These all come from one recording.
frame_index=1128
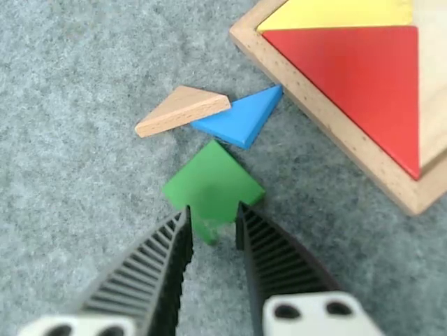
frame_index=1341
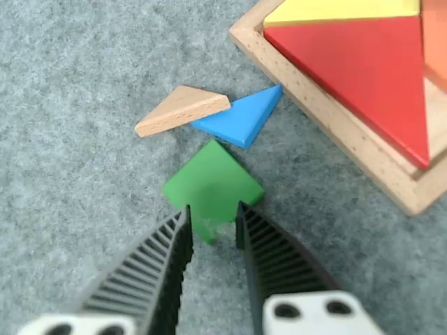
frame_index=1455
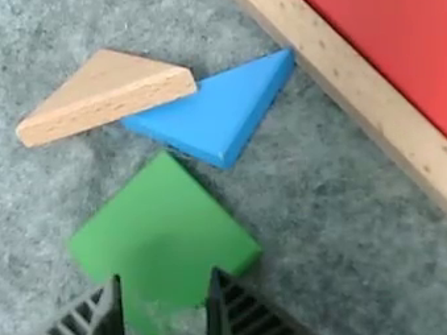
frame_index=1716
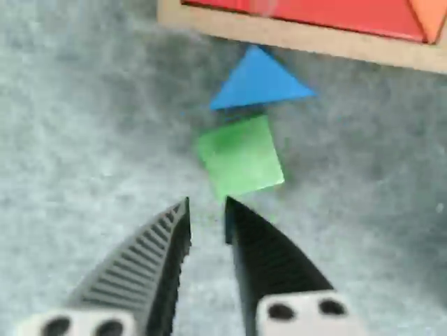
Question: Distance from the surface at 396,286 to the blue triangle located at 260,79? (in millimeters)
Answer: Close to 145 millimeters.

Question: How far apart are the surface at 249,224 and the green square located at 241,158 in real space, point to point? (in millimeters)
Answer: ~43 millimeters

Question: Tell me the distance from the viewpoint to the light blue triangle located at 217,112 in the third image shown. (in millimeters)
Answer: Somewhere near 138 millimeters.

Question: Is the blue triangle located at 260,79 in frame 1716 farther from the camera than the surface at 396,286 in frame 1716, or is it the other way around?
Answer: Probably the surface at 396,286 in frame 1716.

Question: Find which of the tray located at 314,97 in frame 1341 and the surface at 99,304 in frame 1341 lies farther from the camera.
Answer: Probably the tray located at 314,97 in frame 1341.

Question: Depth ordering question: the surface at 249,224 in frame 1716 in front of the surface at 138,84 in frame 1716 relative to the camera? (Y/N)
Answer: Y.

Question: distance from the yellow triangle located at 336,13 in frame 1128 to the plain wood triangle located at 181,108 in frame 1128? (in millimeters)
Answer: Looks like 78 millimeters.

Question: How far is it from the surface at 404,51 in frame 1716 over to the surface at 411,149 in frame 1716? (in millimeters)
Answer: roughly 46 millimeters

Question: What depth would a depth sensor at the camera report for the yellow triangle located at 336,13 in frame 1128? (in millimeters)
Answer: The yellow triangle located at 336,13 in frame 1128 sits about 137 millimeters away.

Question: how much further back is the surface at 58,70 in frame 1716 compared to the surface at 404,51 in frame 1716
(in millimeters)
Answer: The surface at 58,70 in frame 1716 is 28 millimeters farther back.

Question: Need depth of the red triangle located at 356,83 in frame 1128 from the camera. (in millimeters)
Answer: 131 millimeters.

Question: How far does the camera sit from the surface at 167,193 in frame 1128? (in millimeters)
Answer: It's roughly 142 millimeters from the lens.

